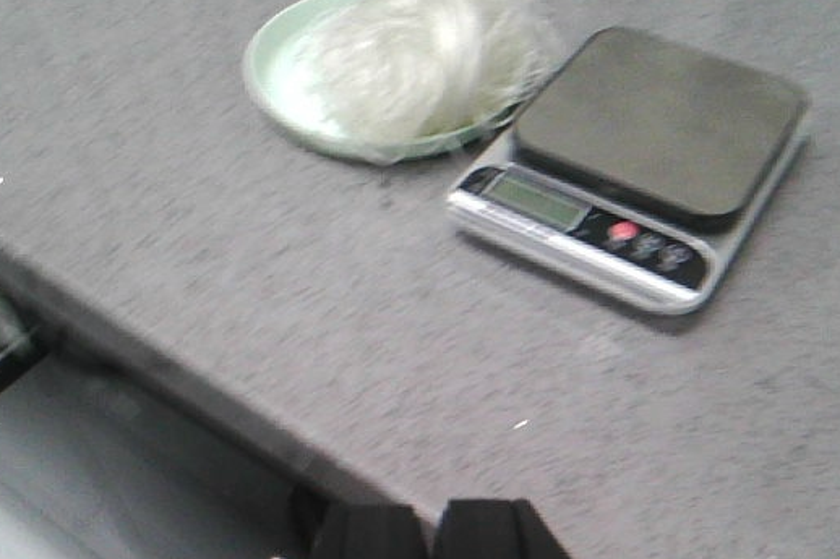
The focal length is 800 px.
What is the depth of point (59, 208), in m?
0.457
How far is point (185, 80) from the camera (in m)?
0.538
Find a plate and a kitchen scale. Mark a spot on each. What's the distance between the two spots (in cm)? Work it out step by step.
Plate: at (278, 75), depth ~ 52.9 cm
Kitchen scale: at (631, 179), depth ~ 42.5 cm
Gap across the image ~ 22.4 cm
Depth gap = 52.9 - 42.5 = 10.4 cm
Total distance = sqrt(gap across the image**2 + depth gap**2) = sqrt(22.4**2 + 10.4**2) = 24.7 cm
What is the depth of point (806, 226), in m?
0.456
